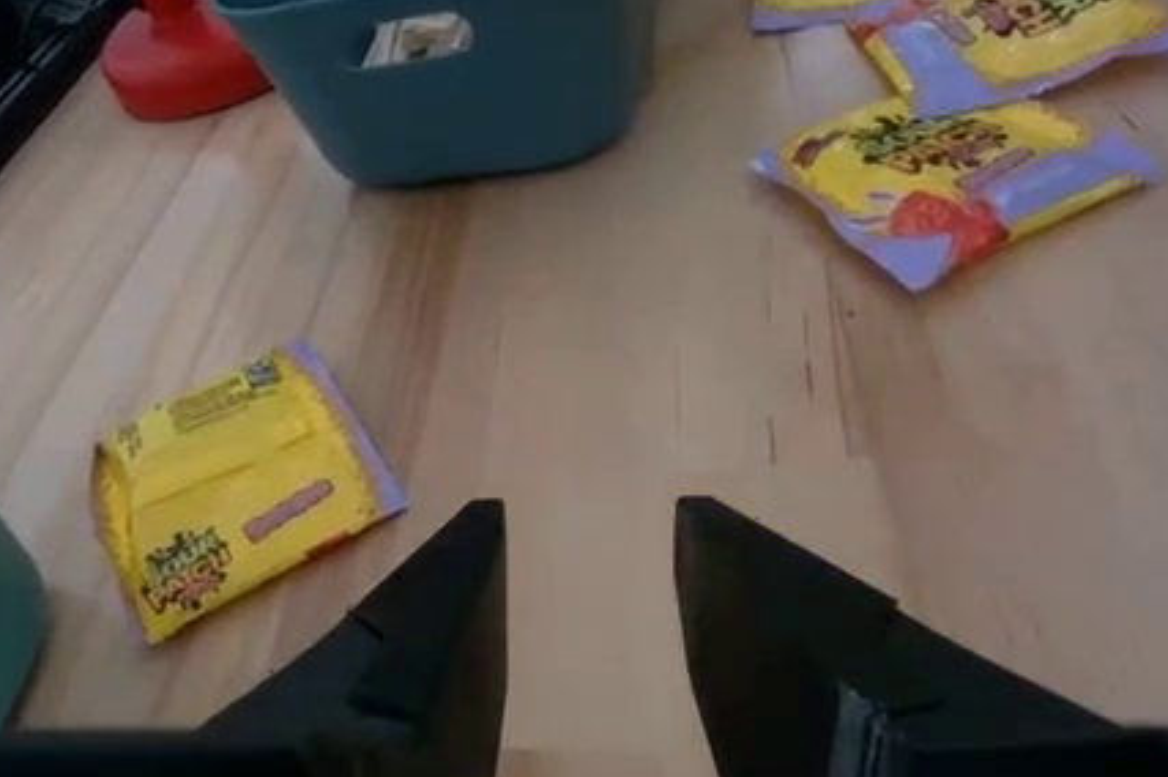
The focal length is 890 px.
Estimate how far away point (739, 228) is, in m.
0.265
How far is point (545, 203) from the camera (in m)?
0.301
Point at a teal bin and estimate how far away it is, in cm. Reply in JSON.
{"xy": [512, 105], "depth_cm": 28.8}
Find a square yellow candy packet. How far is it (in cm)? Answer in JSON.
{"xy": [239, 477], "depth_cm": 23.7}
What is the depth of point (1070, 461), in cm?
18.5
